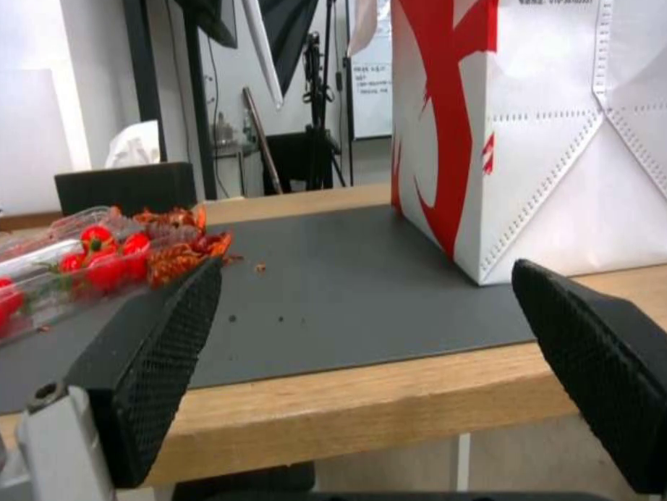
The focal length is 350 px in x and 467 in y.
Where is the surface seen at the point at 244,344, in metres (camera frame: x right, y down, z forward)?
(-0.060, 0.047, 0.236)

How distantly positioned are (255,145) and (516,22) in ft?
8.129

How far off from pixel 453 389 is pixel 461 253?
0.130 meters

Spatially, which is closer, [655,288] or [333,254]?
[655,288]

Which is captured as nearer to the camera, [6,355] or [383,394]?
[383,394]

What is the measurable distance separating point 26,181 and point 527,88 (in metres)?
0.913

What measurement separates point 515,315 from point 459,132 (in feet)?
0.363

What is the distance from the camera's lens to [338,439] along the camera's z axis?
179 mm

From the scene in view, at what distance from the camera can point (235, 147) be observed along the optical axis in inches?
74.39

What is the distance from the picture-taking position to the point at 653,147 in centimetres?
23.9

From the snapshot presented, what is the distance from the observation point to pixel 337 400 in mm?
182

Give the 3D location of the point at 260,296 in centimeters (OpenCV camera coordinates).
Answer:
(-6.2, 3.0, 30.3)

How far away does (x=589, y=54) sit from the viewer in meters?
0.224

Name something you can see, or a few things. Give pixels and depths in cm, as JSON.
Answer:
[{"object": "takeout bag", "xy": [537, 135], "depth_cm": 23.4}]

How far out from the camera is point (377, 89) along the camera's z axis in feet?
8.341

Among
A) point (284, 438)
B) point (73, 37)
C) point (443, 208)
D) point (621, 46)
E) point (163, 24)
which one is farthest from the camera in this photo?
point (163, 24)

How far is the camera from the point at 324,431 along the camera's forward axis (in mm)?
178

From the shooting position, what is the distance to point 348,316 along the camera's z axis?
25.9cm
